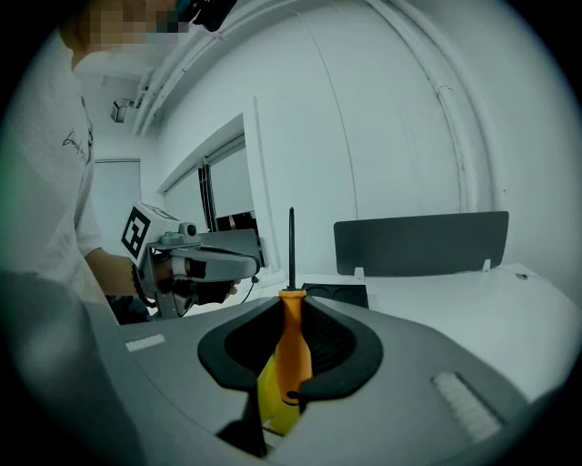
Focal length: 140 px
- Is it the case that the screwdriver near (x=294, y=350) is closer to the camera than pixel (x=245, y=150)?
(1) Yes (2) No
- (1)
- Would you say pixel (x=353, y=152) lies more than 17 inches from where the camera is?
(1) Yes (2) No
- (1)
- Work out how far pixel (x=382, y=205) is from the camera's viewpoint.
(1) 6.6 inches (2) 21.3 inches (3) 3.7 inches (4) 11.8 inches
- (2)
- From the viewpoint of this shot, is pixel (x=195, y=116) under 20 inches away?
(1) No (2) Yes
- (1)
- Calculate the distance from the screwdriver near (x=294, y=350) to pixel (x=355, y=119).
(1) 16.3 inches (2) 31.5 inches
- (2)
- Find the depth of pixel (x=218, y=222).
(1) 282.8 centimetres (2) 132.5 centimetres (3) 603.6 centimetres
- (2)
